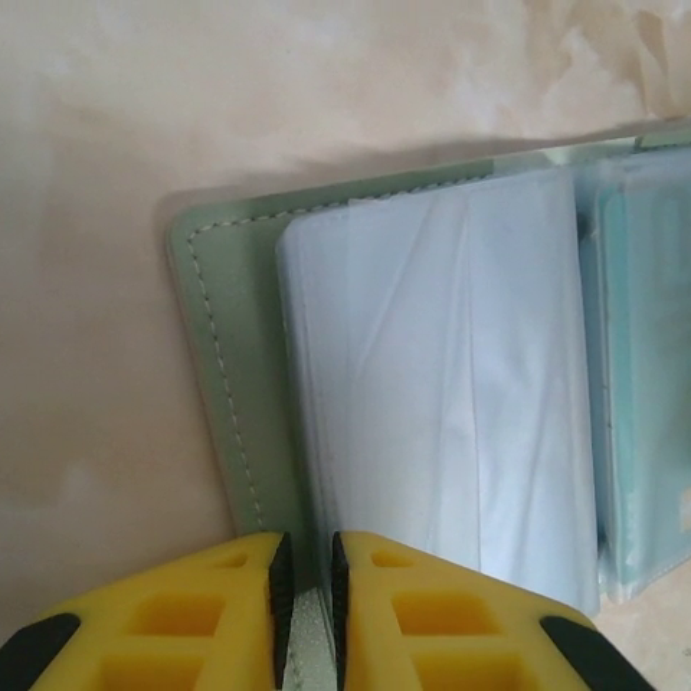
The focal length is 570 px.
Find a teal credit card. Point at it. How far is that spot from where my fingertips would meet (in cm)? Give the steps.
Where the fingertips would meet: pixel (310, 557), depth: about 9.4 cm
Teal credit card: pixel (675, 244), depth: about 11.9 cm
Ahead = object depth - fingertip depth = 11.9 - 9.4 = 2.5 cm
Right of the fingertips: about 7.8 cm
Down from the fingertips: about -5.7 cm
Total distance = sqrt(ahead^2 + right^2 + down^2) = sqrt(2.5^2 + 7.8^2 + (-5.7)^2) = 10.0 cm
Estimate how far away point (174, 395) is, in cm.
8.4
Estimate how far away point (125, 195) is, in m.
0.08
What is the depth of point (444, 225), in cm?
9.4
